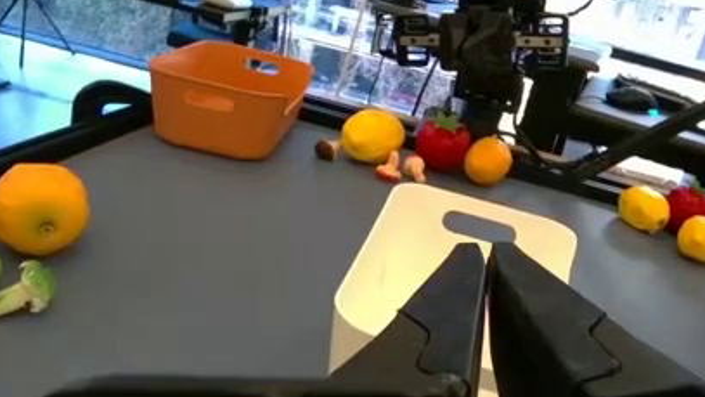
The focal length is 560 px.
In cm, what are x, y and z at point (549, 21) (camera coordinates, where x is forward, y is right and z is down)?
(55.8, 20.7, -18.5)

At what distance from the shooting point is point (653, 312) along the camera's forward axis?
0.469m

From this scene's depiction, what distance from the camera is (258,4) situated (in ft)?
7.230

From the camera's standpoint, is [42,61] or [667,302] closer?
[667,302]

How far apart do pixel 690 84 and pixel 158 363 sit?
11.246 feet

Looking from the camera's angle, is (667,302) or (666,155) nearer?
(667,302)

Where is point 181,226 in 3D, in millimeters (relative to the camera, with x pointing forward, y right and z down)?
(468, -133, 21)

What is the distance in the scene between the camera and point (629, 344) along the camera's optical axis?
6.4 centimetres

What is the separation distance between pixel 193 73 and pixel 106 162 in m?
0.188

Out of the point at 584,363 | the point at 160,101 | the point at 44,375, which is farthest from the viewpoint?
the point at 160,101

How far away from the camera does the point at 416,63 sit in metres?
0.608

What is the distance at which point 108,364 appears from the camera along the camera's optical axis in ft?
1.058

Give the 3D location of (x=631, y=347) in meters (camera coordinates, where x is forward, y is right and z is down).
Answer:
(0.063, 0.033, 0.018)

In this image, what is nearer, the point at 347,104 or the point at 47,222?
the point at 47,222

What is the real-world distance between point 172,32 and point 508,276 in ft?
9.964

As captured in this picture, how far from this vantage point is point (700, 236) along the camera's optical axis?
22.94 inches

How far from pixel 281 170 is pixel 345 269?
0.186 m

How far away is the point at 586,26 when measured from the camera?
9.782ft

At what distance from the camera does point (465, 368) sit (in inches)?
2.42

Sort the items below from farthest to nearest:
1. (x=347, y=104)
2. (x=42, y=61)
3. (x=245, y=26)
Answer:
(x=42, y=61) → (x=245, y=26) → (x=347, y=104)

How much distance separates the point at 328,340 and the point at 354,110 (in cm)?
48.2

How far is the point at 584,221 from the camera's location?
63.4 centimetres

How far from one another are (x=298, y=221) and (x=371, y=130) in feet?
0.613
